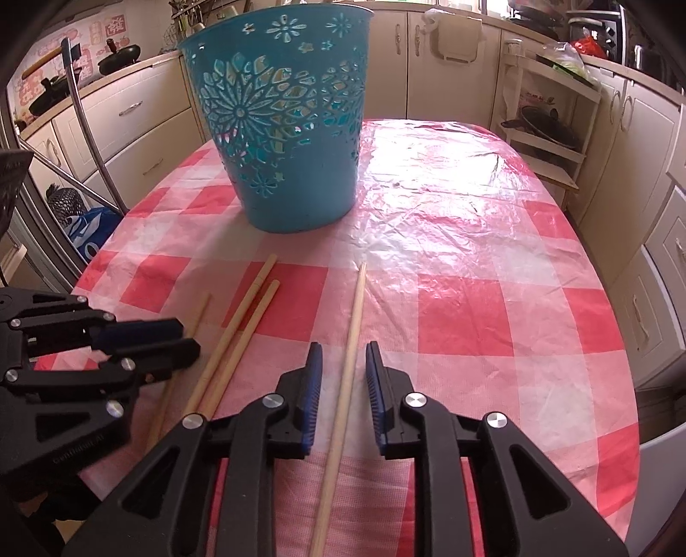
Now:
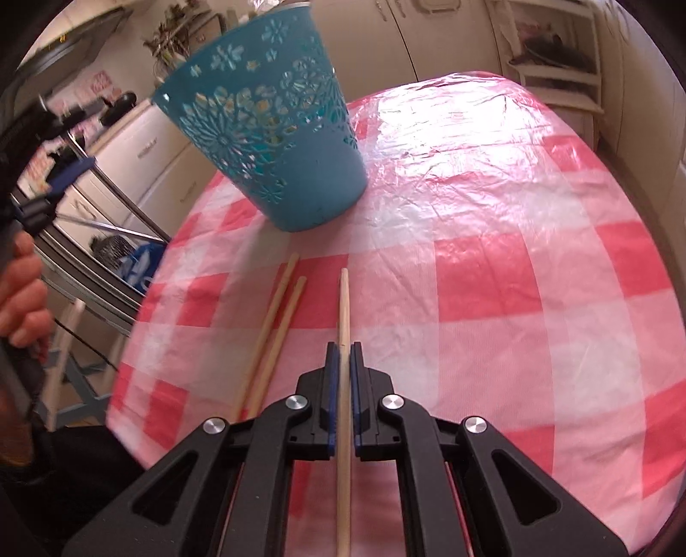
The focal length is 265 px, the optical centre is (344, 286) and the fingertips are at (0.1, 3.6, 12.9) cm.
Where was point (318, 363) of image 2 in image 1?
[298, 364]
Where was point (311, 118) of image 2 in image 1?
[333, 121]
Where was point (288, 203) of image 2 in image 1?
[276, 200]
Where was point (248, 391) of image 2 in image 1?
[203, 394]
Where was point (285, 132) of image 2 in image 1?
[305, 126]
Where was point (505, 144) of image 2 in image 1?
[492, 199]
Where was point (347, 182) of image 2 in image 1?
[339, 196]
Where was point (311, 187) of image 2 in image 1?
[306, 190]
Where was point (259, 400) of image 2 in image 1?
[215, 404]
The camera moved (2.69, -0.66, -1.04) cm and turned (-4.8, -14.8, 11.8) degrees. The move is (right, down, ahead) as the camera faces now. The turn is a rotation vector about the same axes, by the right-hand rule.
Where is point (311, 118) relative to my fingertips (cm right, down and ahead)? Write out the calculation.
Same point in image 1: (333, 121)
Lens distortion: significant, but it mostly cancels in the depth
Corrected for the turn = (333, 121) rotated by (4.8, 14.8, -11.8) degrees = (365, 86)
Parallax in x = 365 - 311 = 54 px
Pixels from centre = 365 - 344 = 21 px
Depth = (focal length * move right - pixels from centre * move ahead) / parallax = (265 * 2.69 - 21 * (-1.04)) / 54 = (712.85 - (-21.84)) / 54 = 734.69 / 54 = 13.6 cm
Right of the camera ~ -2.0 cm
Down from the camera ~ -10.2 cm
From the fingertips = (right, down, depth) - fingertips = (-2.0, -10.2, 13.6) - (0.1, 3.6, 12.9) = (-2.1, -13.8, 0.7) cm
Would closing now pinch that exact spot? no
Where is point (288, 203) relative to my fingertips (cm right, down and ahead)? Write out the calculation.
Same point in image 1: (276, 200)
Lens distortion: small
Corrected for the turn = (276, 200) rotated by (4.8, 14.8, -11.8) degrees = (326, 188)
Parallax in x = 326 - 288 = 38 px
Pixels from centre = 326 - 344 = -18 px
Depth = (focal length * move right - pixels from centre * move ahead) / parallax = (265 * 2.69 - (-18) * (-1.04)) / 38 = (712.85 - 18.72) / 38 = 694.13 / 38 = 18.3 cm
Right of the camera ~ -4.1 cm
Down from the camera ~ -6.1 cm
From the fingertips = (right, down, depth) - fingertips = (-4.1, -6.1, 18.3) - (0.1, 3.6, 12.9) = (-4.2, -9.7, 5.4) cm
Would closing now pinch that exact spot? no
